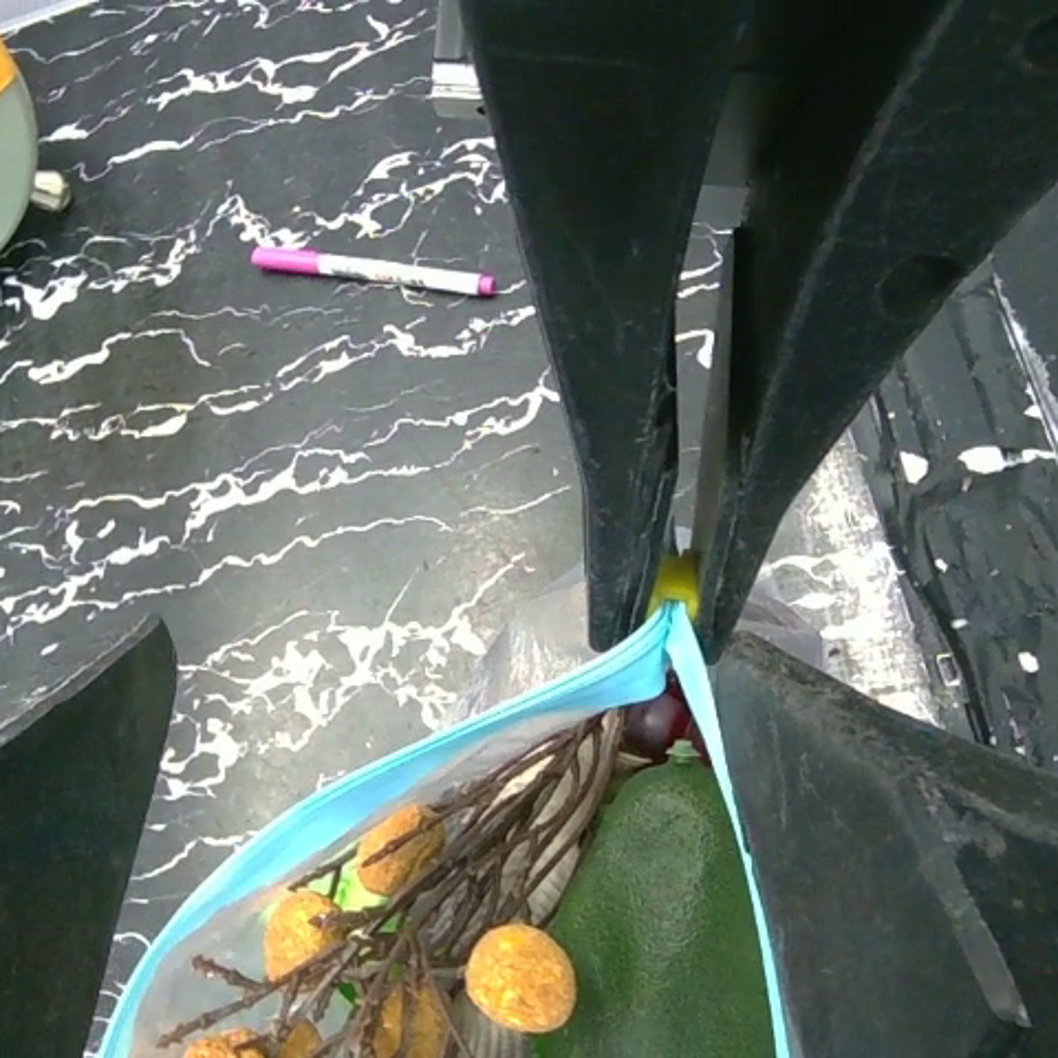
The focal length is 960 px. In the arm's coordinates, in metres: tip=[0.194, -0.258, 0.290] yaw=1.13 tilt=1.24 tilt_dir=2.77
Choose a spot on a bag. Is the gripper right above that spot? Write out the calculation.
Bag: pixel (466, 739)
Where the gripper would land: (584, 807)
Offset right in the picture ≈ 0.000 m
Offset up in the picture ≈ -0.010 m (measured in the arm's xy plane; from this camera angle, the point appears above the landing spot)
Picture right, in the arm's axes = (cos(yaw), sin(yaw)) = (cos(1.13), sin(1.13)) = (0.427, 0.904)
Picture up, in the arm's axes = (-sin(yaw), cos(yaw)) = (-0.904, 0.427)
Move = offset right · picture right + offset up · picture up = 0.000 · (0.427, 0.904) + (-0.010) · (-0.904, 0.427) = (0.009, -0.004) m
Target = tip + move = (0.194, -0.258) + (0.009, -0.004) = (0.203, -0.262) m
Length of the move = √(0.009² + (-0.004)²) = 0.010 m
Lined up (within 0.02 m)? 0.010 < 0.02, so yes
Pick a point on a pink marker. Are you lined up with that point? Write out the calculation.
Pink marker: pixel (303, 263)
Where the gripper would land: (584, 807)
Offset right in the picture ≈ -0.141 m
Offset up in the picture ≈ 0.292 m
Picture right, in the arm's axes = (cos(yaw), sin(yaw)) = (cos(1.13), sin(1.13)) = (0.427, 0.904)
Picture up, in the arm's axes = (-sin(yaw), cos(yaw)) = (-0.904, 0.427)
Move = offset right · picture right + offset up · picture up = -0.141 · (0.427, 0.904) + 0.292 · (-0.904, 0.427) = (-0.324, -0.003) m
Target = tip + move = (0.194, -0.258) + (-0.324, -0.003) = (-0.130, -0.261) m
Length of the move = √((-0.324)² + (-0.003)²) = 0.324 m
Lined up (within 0.02 m)? 0.324 ≥ 0.02, so no
